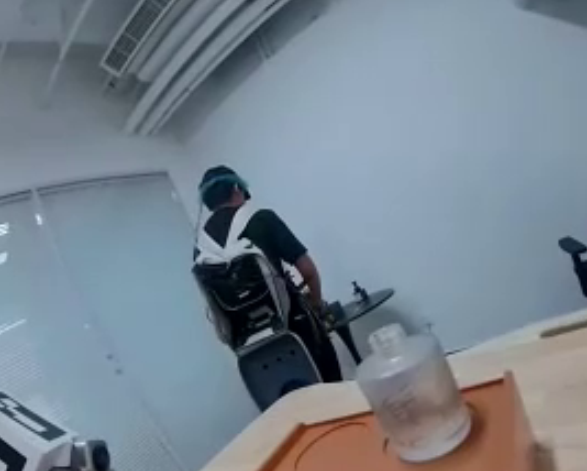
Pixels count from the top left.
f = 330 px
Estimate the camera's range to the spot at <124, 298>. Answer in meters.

approximately 2.20 metres

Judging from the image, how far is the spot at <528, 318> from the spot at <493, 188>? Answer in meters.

approximately 0.83 metres

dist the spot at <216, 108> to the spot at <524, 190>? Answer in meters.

approximately 2.36 metres

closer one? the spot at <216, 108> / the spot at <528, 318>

the spot at <528, 318>

